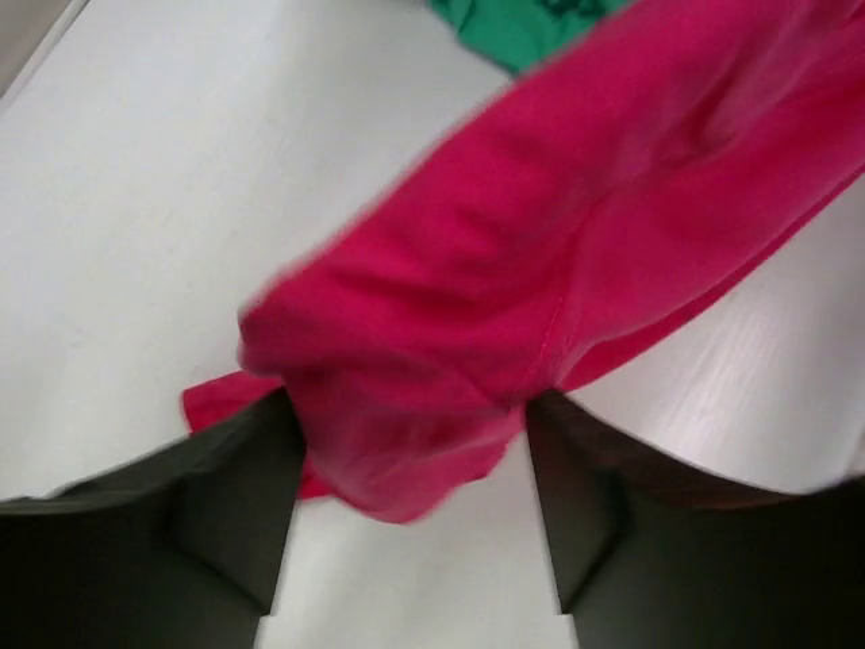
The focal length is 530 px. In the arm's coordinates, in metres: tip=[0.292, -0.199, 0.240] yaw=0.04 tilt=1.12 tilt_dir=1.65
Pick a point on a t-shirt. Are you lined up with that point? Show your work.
T-shirt: pixel (541, 244)
Where the gripper would land if lowered straight down: (415, 389)
Gap right in the picture ≈ 0.033 m
Gap up in the picture ≈ 0.030 m
Picture right, in the arm's axes = (cos(yaw), sin(yaw)) = (cos(0.04), sin(0.04)) = (0.999, 0.040)
Picture up, in the arm's axes = (-sin(yaw), cos(yaw)) = (-0.040, 0.999)
Move = gap right * picture right + gap up * picture up = 0.033 * (0.999, 0.040) + 0.030 * (-0.040, 0.999) = (0.032, 0.031) m
New position = tip + move = (0.292, -0.199) + (0.032, 0.031) = (0.324, -0.168) m
Length of the move = sqrt(0.032^2 + 0.031^2) = 0.045 m
Lined up (within 0.02 m)? 0.045 >= 0.02, so no
